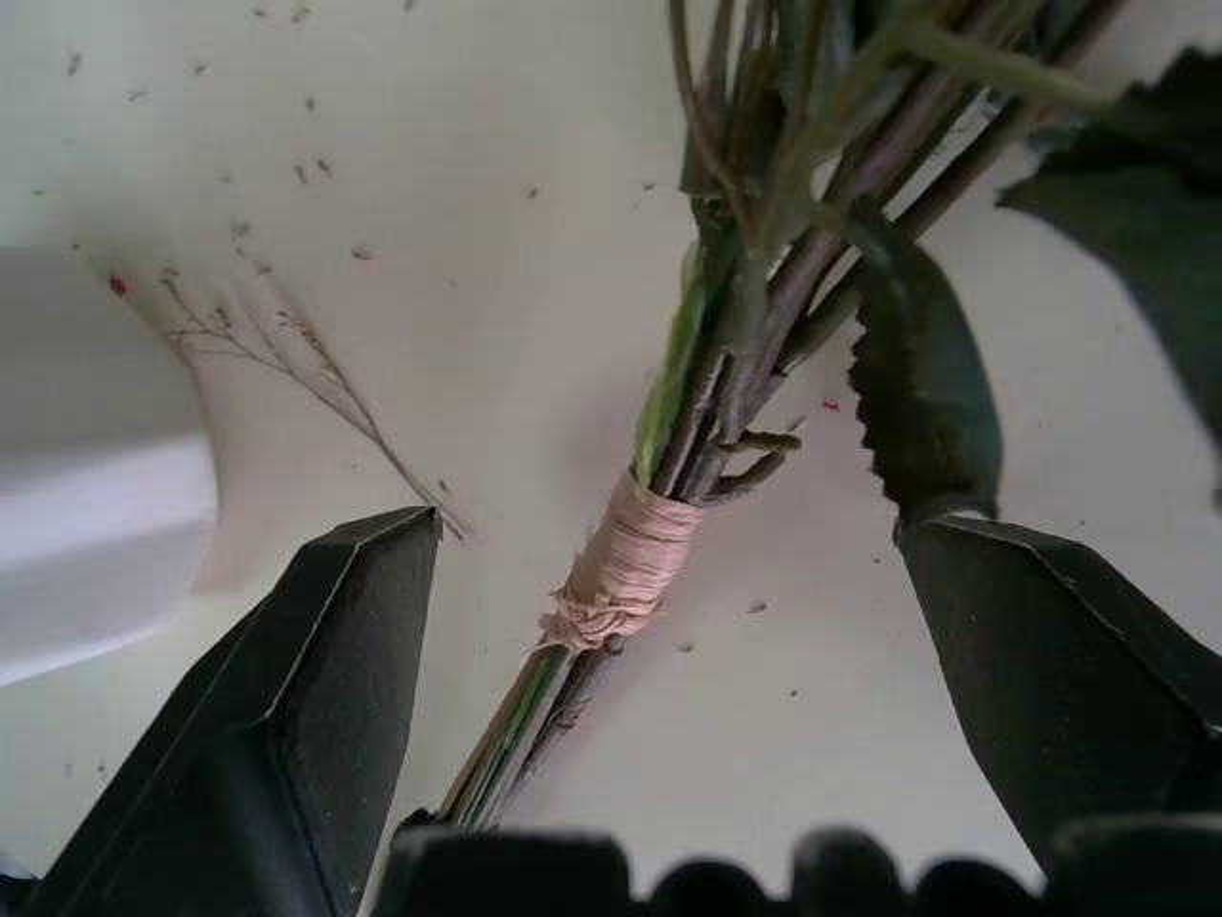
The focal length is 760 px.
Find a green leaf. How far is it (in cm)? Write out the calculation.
Pixel: (923, 463)
Opposite edges: (885, 221), (947, 510)
Size in the image = √((947 − 885)² + (510 − 221)²) = 296 px
Real size ≈ 3.7 cm
Distance from the camera = focal length × real size / size in the image = 760 × 3.7 / 296 = 9.5 cm
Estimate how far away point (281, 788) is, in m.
0.06
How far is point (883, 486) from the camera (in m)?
0.10
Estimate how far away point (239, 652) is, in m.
0.07
